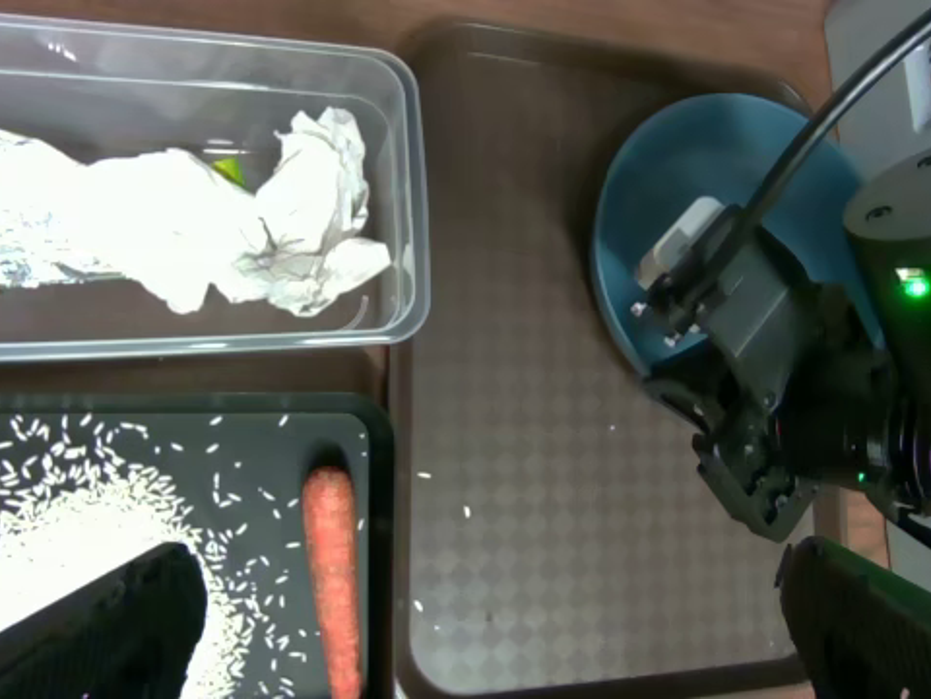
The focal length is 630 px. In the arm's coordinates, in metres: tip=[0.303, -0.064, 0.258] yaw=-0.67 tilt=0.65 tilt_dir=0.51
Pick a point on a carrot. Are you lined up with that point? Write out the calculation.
Carrot: pixel (330, 488)
Where the gripper would land if it went straight down: (349, 475)
Gap right in the picture: about -0.011 m
Gap up in the picture: about -0.005 m
Picture right, in the arm's axes = (cos(yaw), sin(yaw)) = (cos(-0.67), sin(-0.67)) = (0.784, -0.621)
Picture up, in the arm's axes = (-sin(yaw), cos(yaw)) = (0.621, 0.784)
Move = gap right * picture right + gap up * picture up = -0.011 * (0.784, -0.621) + (-0.005) * (0.621, 0.784) = (-0.012, 0.003) m
New position = tip + move = (0.303, -0.064) + (-0.012, 0.003) = (0.291, -0.061) m
Distance to move = sqrt((-0.012)^2 + 0.003^2) = 0.012 m
Lined up (within 0.02 m)? 0.012 < 0.02, so yes
